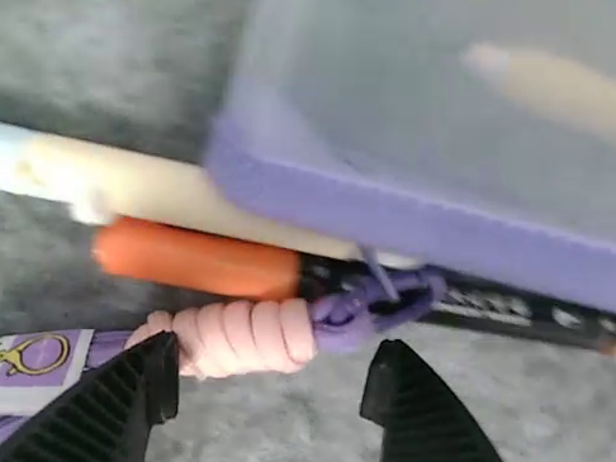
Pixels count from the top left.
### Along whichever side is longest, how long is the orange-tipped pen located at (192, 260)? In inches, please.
1.8 inches

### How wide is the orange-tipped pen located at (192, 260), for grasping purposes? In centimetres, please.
1.3 centimetres

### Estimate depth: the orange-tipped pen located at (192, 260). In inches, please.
4.8 inches

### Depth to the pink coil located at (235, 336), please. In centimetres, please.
12.5 centimetres

